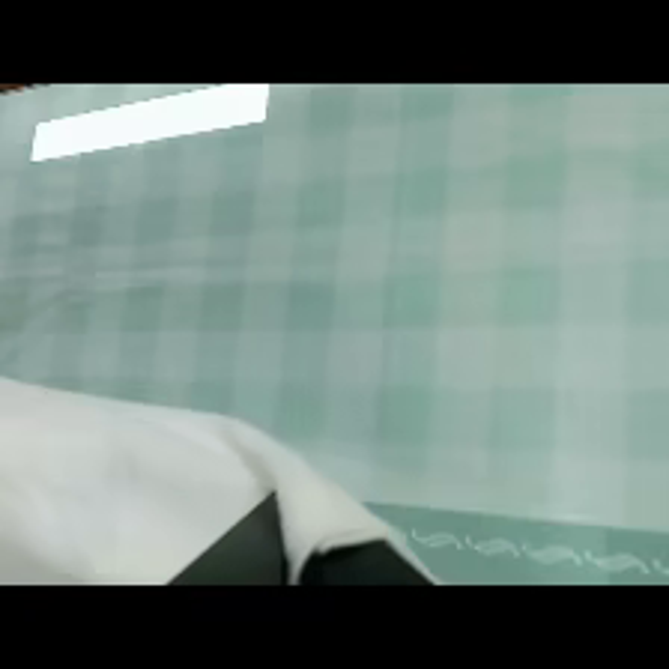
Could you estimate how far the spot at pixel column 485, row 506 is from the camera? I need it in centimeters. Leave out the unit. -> 43.9
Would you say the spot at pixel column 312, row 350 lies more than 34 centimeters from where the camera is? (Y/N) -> Y
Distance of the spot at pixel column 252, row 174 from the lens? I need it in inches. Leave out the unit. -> 22.5
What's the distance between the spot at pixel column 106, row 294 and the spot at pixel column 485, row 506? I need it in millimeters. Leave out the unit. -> 373
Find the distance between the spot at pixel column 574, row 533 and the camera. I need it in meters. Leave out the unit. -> 0.413
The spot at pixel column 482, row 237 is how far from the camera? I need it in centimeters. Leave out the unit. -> 47.8
